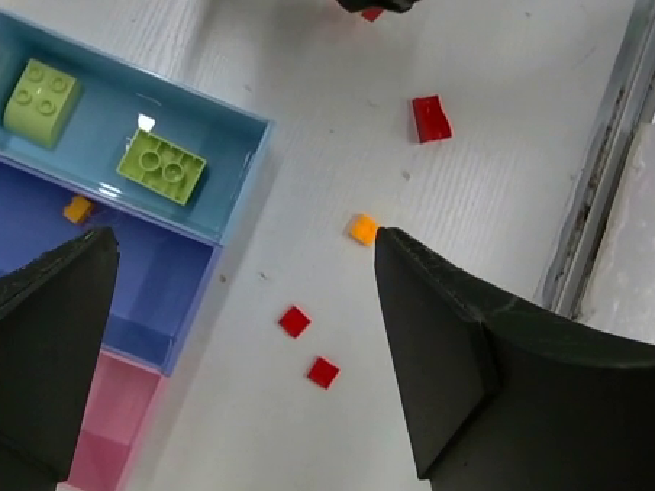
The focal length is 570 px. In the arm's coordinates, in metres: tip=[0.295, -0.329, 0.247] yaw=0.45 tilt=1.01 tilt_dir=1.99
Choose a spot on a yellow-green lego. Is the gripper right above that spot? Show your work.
Yellow-green lego: at (45, 94)
Going straight down, the gripper lands at: (236, 243)
Error right in the picture ≈ -0.120 m
Error up in the picture ≈ 0.092 m
Picture right, in the arm's axes = (cos(yaw), sin(yaw)) = (cos(0.45), sin(0.45)) = (0.900, 0.435)
Picture up, in the arm's axes = (-sin(yaw), cos(yaw)) = (-0.435, 0.900)
Move = error right × picture right + error up × picture up = -0.120 × (0.900, 0.435) + 0.092 × (-0.435, 0.900) = (-0.148, 0.031) m
New position = tip + move = (0.295, -0.329) + (-0.148, 0.031) = (0.147, -0.298) m
Distance to move = √((-0.148)² + 0.031²) = 0.151 m
Lined up (within 0.02 m)? 0.151 ≥ 0.02, so no
